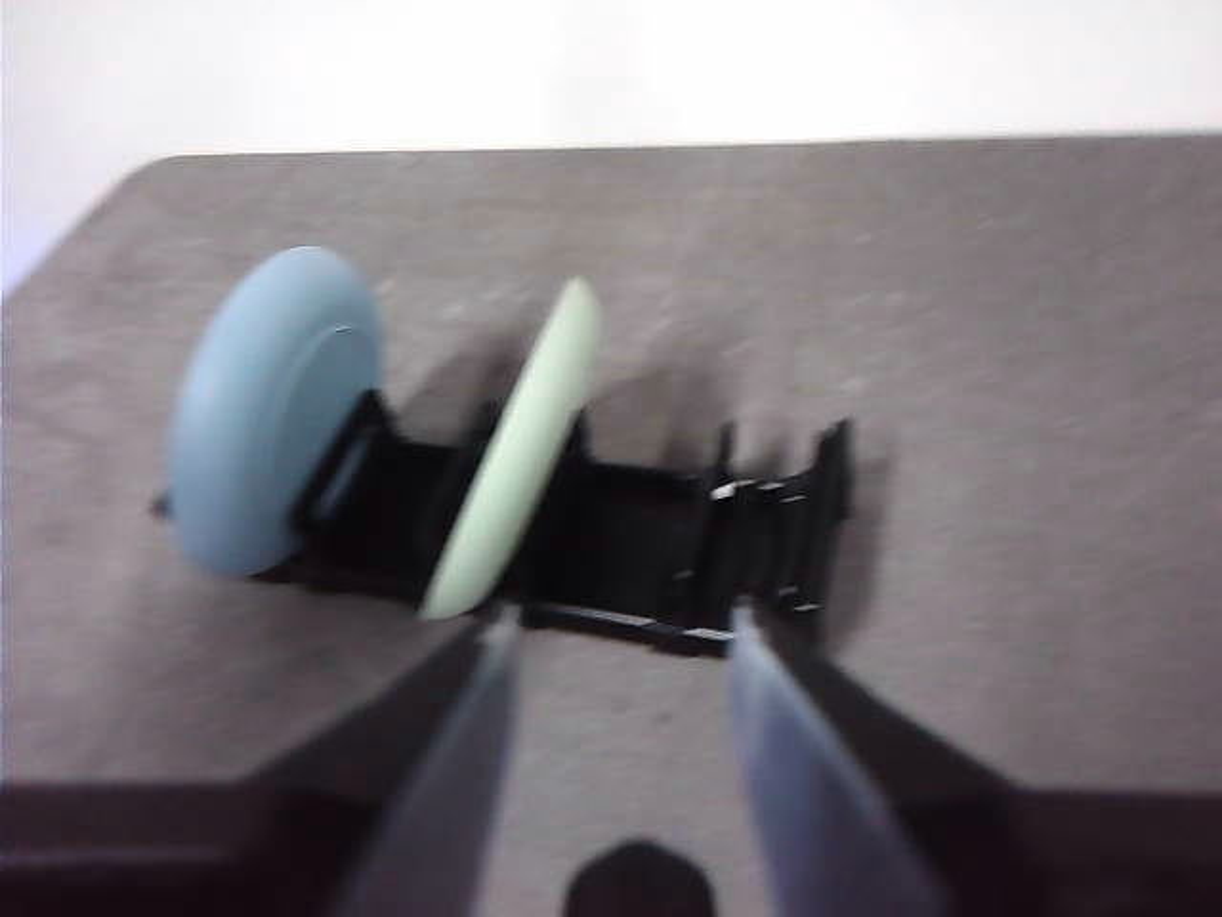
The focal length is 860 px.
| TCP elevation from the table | 13 inches |
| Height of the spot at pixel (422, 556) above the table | 1 inch |
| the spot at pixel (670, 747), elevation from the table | 0 inches |
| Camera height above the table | 18 inches |
